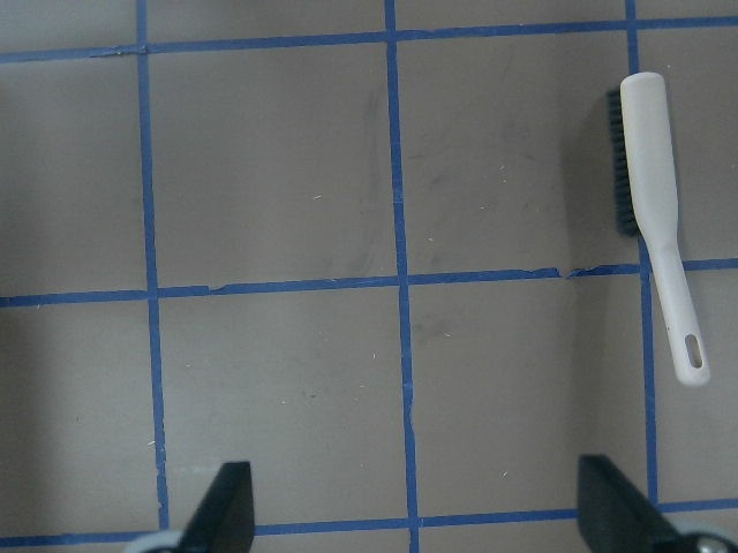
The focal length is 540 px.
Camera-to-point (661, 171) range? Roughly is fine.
19in.
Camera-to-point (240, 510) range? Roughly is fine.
5in.
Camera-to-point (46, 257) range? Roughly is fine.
21in.
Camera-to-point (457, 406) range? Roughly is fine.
21in.
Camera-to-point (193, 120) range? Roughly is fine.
20in.
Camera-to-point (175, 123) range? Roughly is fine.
20in.
